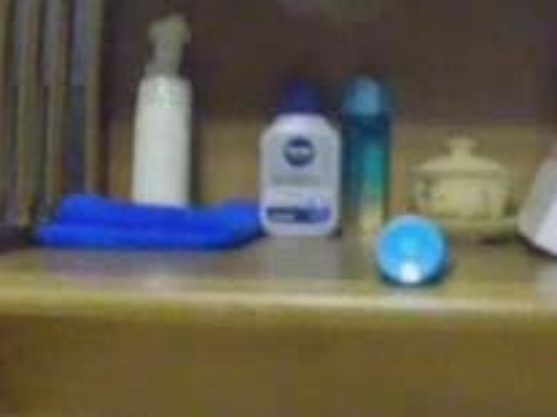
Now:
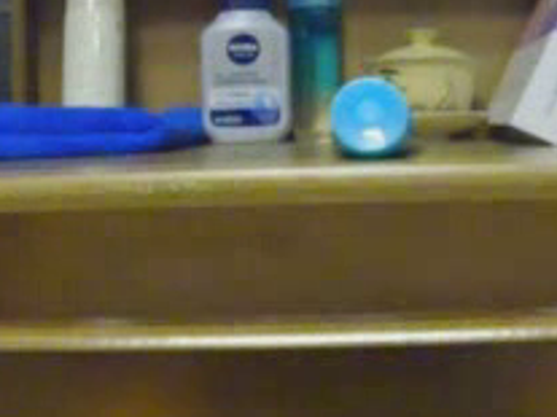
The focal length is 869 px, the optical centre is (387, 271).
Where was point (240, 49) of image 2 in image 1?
[296, 152]
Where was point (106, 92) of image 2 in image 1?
[172, 185]
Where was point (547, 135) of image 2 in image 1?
out of view
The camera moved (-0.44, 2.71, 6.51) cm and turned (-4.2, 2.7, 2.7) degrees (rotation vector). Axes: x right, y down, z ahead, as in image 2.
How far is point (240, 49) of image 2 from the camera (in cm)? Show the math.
Same point in image 1: (296, 152)
Lens distortion: too large to triangulate
Estimated depth: about 58.2 cm
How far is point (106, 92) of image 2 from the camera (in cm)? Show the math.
Same point in image 1: (172, 185)
Lens distortion: too large to triangulate
Estimated depth: about 58.1 cm
